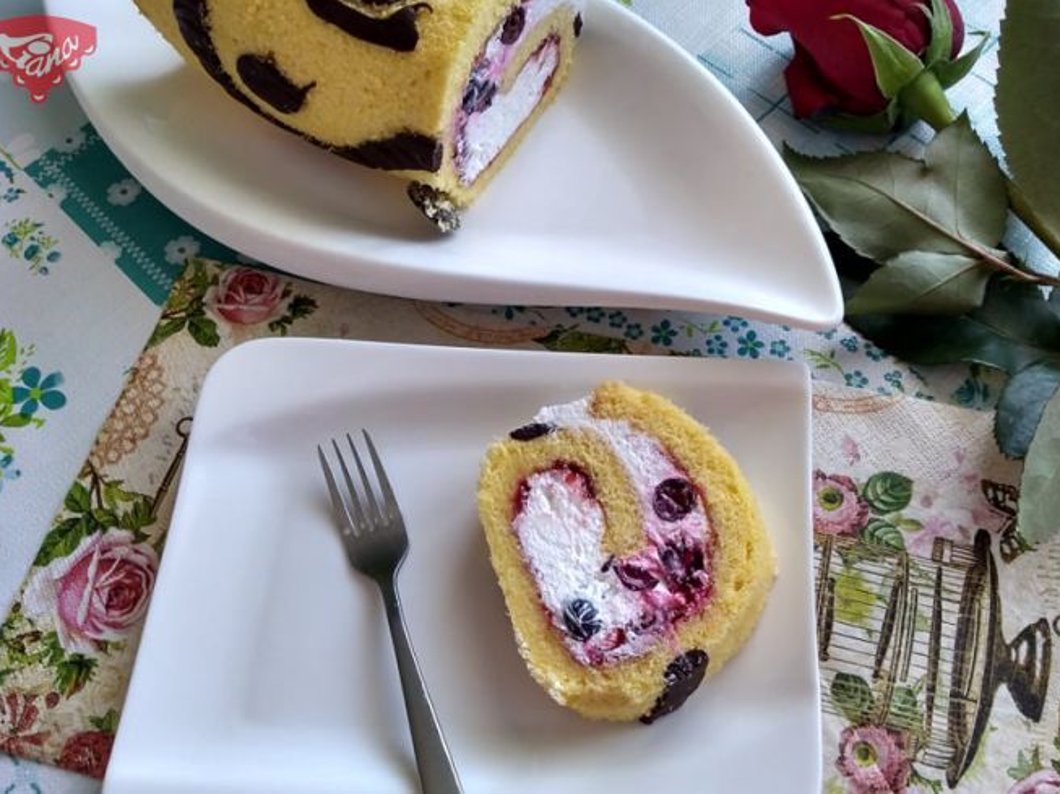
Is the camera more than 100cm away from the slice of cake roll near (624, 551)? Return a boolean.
False
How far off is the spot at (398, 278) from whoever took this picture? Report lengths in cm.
The spot at (398, 278) sits about 50.8cm away.
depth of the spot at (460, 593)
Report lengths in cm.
48.0cm or so.
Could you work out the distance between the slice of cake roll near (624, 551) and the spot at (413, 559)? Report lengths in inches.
~2.5in
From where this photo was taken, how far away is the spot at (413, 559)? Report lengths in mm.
Depth: 484mm.
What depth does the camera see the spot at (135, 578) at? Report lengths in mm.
Depth: 484mm.
